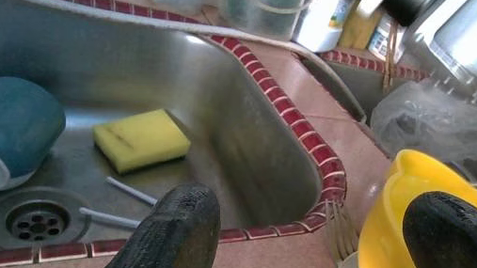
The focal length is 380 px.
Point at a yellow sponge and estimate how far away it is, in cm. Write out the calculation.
Position in the image: (135, 142)
Edges: (102, 151), (179, 129)
Size in the image = √((179 - 102)² + (151 - 129)²) = 80 px
True size ≈ 9.1 cm
Depth = focal length × true size / size in the image = 380 × 9.1 / 80 = 43.2 cm
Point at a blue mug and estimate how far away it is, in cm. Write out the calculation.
Position in the image: (23, 117)
Edges: (24, 80), (24, 181)
Size in the image = 181 - 80 = 101 px
True size ≈ 9.8 cm
Depth = focal length × true size / size in the image = 380 × 9.8 / 101 = 36.9 cm
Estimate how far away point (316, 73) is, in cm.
54.3
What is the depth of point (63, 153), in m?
0.415
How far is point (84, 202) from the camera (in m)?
0.381
